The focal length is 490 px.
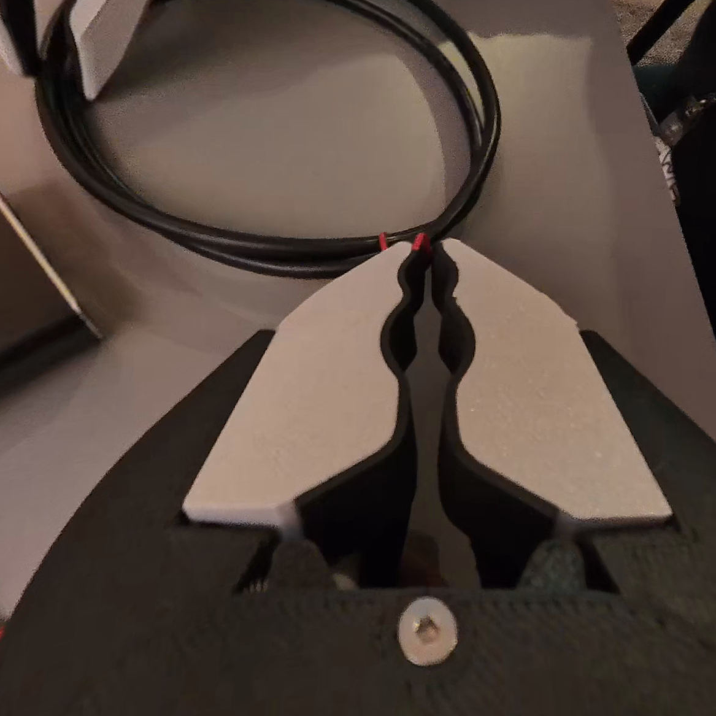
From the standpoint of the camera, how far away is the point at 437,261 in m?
0.11

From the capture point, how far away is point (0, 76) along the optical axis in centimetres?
16.0

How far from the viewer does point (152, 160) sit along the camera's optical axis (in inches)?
6.35

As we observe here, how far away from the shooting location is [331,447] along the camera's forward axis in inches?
2.99

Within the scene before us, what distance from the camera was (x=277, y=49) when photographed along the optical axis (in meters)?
0.17

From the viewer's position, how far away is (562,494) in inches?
2.56

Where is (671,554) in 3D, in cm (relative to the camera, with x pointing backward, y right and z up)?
(-5.8, 3.8, -2.3)

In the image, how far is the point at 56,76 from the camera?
15.6 cm

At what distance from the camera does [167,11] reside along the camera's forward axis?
172 mm

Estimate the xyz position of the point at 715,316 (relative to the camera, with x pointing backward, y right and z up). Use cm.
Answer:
(-18.8, 15.3, 1.8)

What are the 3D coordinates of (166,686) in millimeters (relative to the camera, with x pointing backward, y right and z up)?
(-53, -16, -29)

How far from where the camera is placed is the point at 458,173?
175mm
